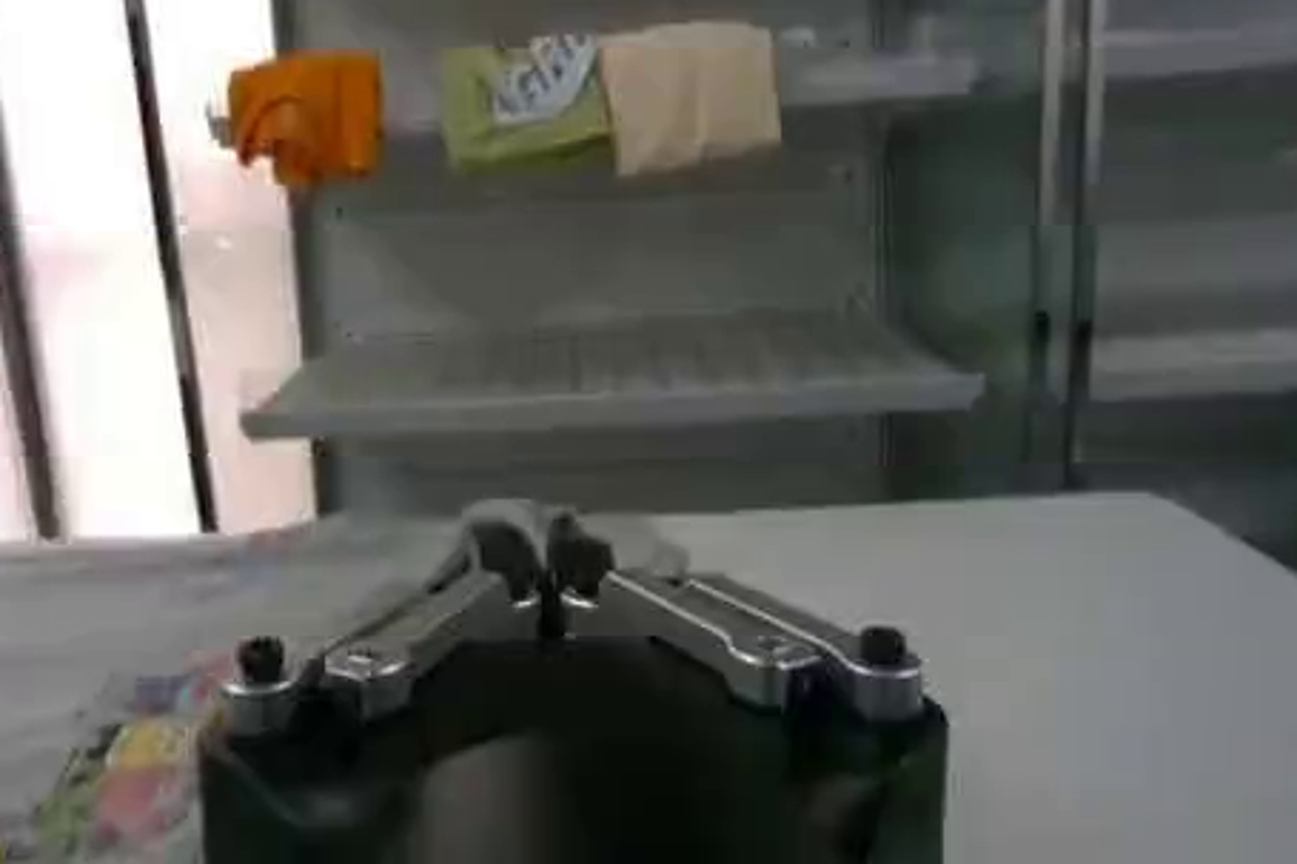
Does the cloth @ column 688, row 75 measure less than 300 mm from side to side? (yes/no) yes
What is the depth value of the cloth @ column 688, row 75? I'd estimate 1067 mm.
